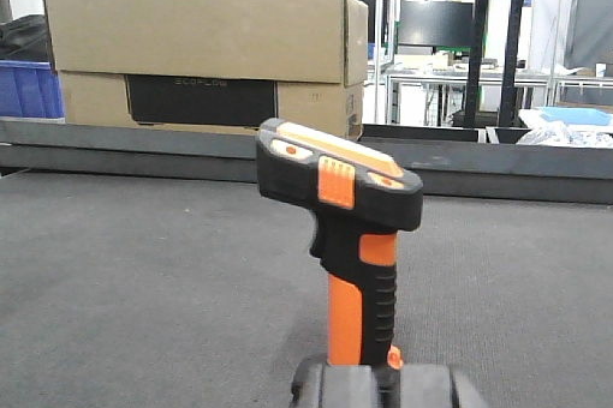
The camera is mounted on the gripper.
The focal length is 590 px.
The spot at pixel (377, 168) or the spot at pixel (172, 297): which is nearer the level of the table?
The spot at pixel (172, 297).
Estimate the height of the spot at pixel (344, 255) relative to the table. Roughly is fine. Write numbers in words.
One hundred eight millimetres.
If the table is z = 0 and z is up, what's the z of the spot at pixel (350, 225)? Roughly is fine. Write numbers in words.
One hundred twenty-eight millimetres.
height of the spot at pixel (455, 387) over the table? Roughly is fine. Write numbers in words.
One hundred eighty millimetres.
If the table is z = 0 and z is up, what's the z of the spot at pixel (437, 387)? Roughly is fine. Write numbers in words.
One hundred eighty millimetres.
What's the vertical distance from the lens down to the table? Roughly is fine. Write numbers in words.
Two hundred thirty-eight millimetres.
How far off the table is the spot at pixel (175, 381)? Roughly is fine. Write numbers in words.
Zero millimetres.
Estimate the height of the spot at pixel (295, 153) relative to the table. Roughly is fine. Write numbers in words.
One hundred seventy-three millimetres.
